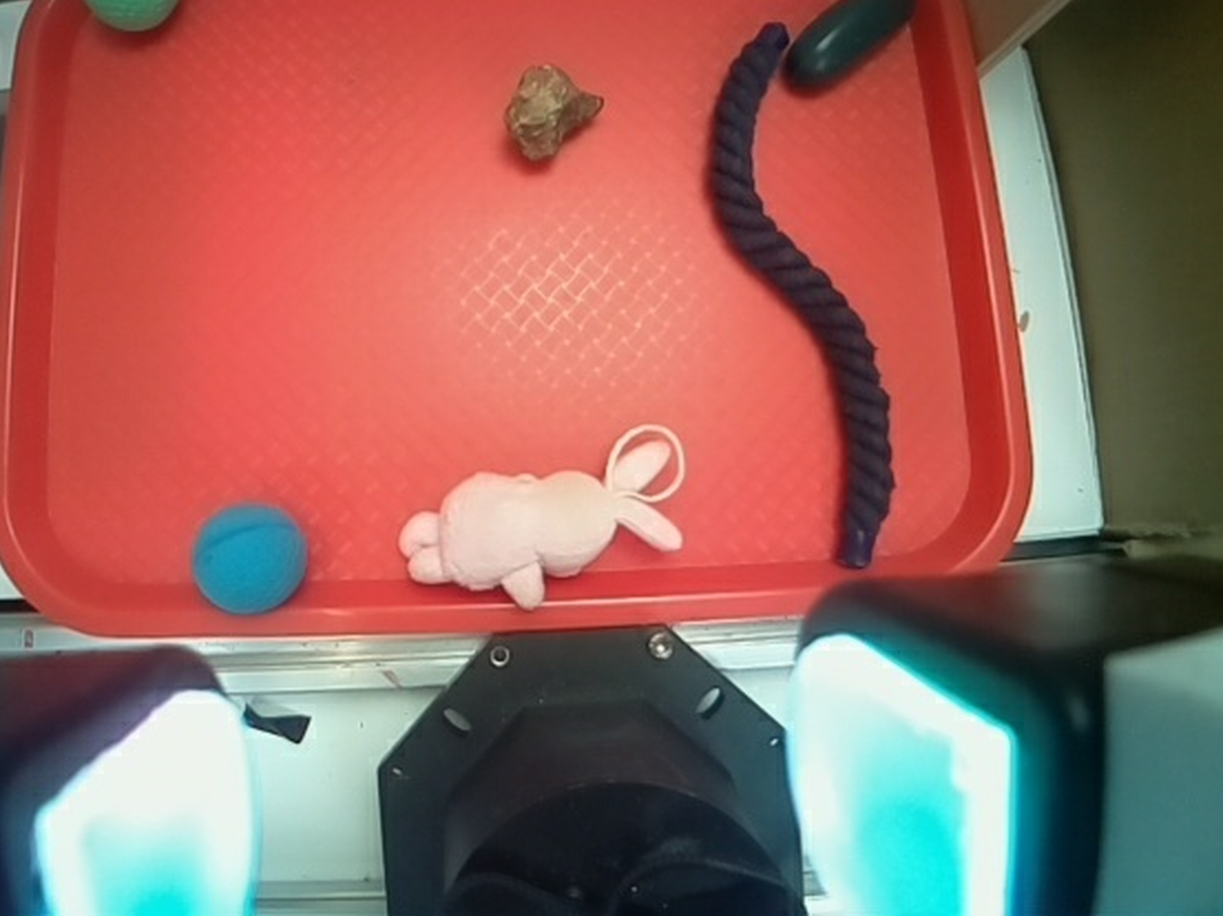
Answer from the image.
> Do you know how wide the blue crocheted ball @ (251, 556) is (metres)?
About 0.039 metres across.
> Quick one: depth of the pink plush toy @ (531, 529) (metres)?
Depth: 0.255 metres.
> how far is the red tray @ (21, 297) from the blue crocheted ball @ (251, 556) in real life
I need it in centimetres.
approx 14.8 centimetres
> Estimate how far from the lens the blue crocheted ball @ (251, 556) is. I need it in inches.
10.0 inches.
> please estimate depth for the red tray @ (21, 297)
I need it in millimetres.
Roughly 285 millimetres from the viewpoint.
